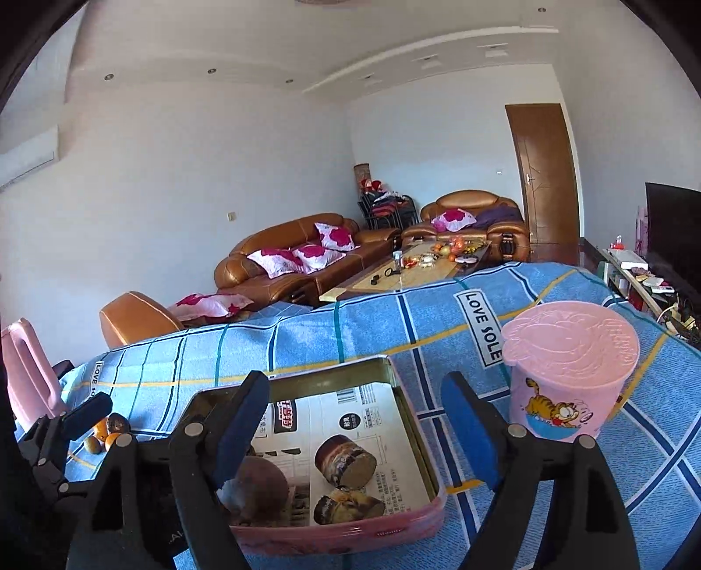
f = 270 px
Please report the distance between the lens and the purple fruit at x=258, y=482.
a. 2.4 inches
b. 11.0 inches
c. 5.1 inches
c
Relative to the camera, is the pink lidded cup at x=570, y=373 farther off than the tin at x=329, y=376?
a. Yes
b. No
b
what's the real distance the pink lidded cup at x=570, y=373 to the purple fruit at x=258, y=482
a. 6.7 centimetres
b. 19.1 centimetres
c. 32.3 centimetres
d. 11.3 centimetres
b
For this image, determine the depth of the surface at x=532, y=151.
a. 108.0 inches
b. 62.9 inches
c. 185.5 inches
a
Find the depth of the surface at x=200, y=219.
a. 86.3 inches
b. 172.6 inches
a
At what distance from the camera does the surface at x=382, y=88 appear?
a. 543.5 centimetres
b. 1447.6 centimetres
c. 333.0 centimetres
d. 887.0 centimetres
c
